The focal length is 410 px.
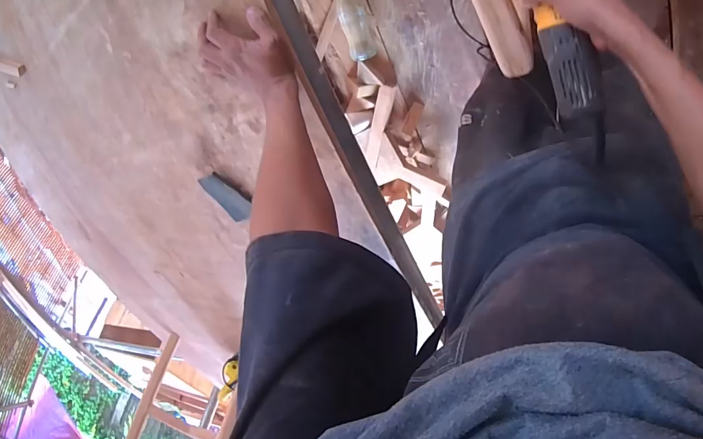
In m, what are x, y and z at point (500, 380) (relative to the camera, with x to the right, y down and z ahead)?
(0.062, 0.071, 0.159)

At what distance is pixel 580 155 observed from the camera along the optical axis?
506 millimetres

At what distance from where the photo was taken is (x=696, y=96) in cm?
23.4

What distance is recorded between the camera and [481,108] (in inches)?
31.65

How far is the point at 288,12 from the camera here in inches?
19.04

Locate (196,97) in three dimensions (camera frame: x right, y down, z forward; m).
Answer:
(-0.248, -0.182, 0.578)

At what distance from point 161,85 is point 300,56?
0.247 metres

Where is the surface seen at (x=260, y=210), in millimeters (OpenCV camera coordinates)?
(-86, -8, 373)

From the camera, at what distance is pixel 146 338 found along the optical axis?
246.6cm

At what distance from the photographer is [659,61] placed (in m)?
0.256

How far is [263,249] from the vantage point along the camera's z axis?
341 millimetres

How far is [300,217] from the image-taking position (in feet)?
1.218

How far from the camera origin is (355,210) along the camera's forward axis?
2.142 ft
